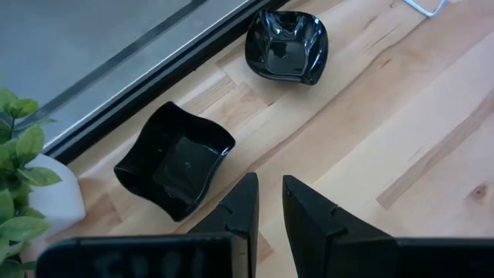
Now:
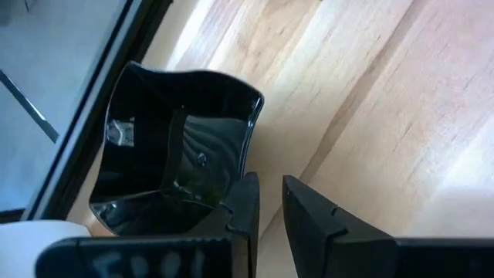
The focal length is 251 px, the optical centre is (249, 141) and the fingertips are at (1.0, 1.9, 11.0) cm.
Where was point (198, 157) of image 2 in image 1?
[184, 164]
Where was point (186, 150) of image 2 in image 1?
[176, 158]
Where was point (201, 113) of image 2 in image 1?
[196, 140]
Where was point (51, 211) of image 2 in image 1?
[62, 156]
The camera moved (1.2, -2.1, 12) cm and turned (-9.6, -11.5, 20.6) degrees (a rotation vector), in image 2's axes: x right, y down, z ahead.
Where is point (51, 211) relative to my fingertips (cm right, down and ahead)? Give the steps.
Same point in image 1: (62, 156)
Lens distortion: small
Without the rotation = (62, 156) rotated by (9.6, 11.5, -20.6) degrees = (140, 164)
Parallax in x = 140 - 51 = 89 px
Pixels from centre = 140 - 249 = -109 px
Depth = (focal length * move right - pixels from centre * move ahead) / parallax = (251 * 1.2 - (-109) * 12) / 89 = (301.2 - (-1308)) / 89 = 1609.2 / 89 = 18.1 cm
Right of the camera ≈ -14.5 cm
Down from the camera ≈ 5.2 cm
From the fingertips = (right, down, depth) - fingertips = (-14.5, 5.2, 18.1) - (1.0, 1.9, 11.0) = (-15.5, 3.3, 7.1) cm
Would the fingertips close on that exact spot? no
